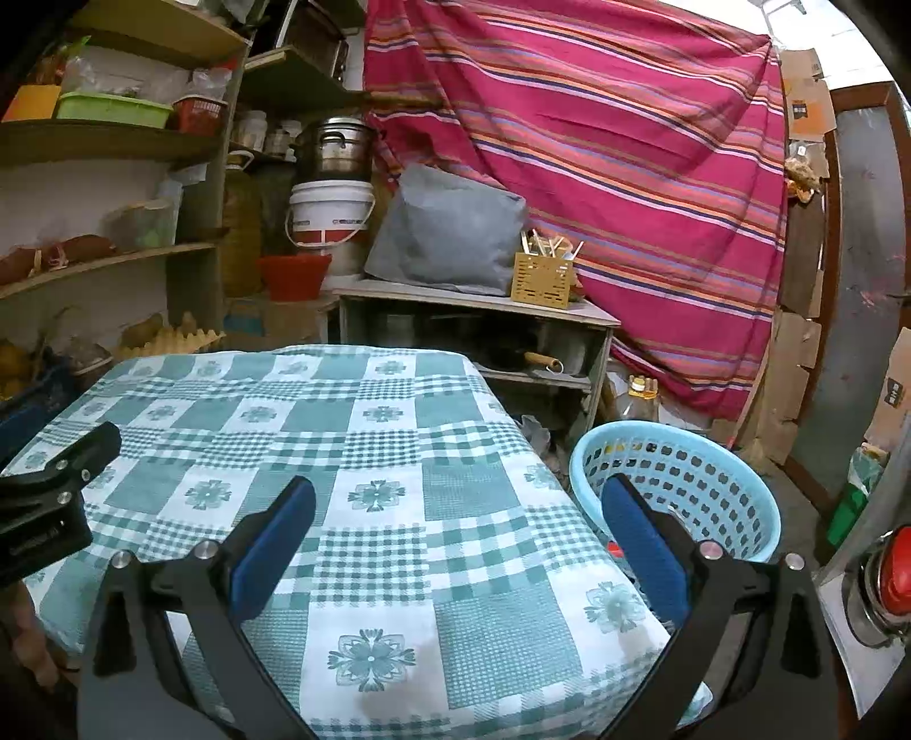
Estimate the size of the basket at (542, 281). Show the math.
Real size ~ 15.4 cm
Edges: (513, 276), (571, 285)
Apparent size = sqrt((571 - 513)**2 + (285 - 276)**2) = 59 px
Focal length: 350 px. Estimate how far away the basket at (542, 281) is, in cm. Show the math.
Depth = focal length * real size / apparent size = 350 * 15.4 / 59 = 91.4 cm
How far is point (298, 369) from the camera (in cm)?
52.3
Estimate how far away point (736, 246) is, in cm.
101.7
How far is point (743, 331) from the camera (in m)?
1.131
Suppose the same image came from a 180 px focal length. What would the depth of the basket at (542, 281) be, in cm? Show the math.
Depth = focal length * real size / apparent size = 180 * 15.4 / 59 = 47.0 cm
